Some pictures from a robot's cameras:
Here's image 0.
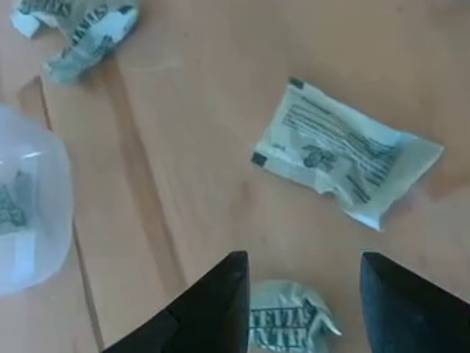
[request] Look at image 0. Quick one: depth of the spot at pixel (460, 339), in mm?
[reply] about 61 mm
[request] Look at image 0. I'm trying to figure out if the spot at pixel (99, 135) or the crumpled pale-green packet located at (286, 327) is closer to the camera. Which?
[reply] the crumpled pale-green packet located at (286, 327)
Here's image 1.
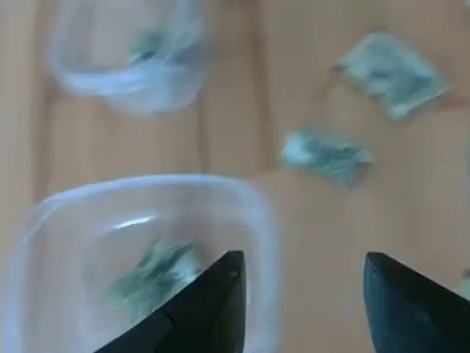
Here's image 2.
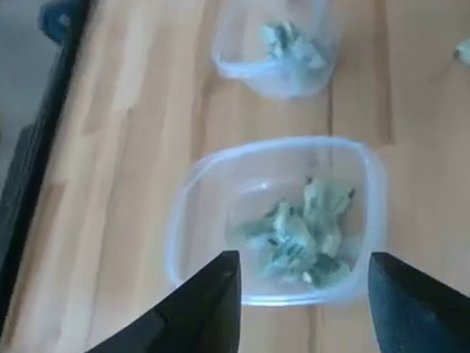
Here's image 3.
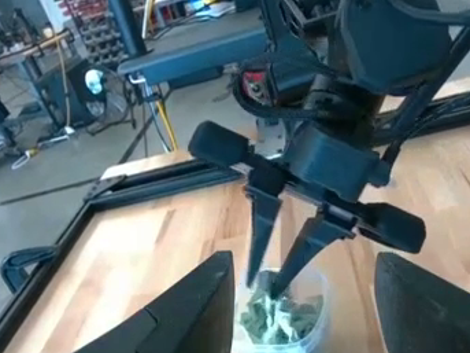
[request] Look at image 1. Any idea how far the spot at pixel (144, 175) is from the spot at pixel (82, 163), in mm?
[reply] about 51 mm
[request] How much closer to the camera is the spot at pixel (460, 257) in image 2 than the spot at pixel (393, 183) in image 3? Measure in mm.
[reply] 309 mm
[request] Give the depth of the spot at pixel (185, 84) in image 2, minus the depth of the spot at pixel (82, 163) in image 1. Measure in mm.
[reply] 129 mm
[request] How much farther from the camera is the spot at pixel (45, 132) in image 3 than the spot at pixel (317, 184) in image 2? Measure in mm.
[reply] 3995 mm
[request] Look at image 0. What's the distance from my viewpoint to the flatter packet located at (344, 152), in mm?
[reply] about 139 mm
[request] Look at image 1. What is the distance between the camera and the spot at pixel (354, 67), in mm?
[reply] about 248 mm
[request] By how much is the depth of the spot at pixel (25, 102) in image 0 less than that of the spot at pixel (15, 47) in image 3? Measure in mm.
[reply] 3786 mm
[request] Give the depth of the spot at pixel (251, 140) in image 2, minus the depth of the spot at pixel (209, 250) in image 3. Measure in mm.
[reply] -186 mm
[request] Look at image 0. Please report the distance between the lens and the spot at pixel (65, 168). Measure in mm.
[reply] about 201 mm
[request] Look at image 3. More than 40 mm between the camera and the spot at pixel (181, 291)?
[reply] yes
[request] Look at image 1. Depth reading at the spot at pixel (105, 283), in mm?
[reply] about 265 mm
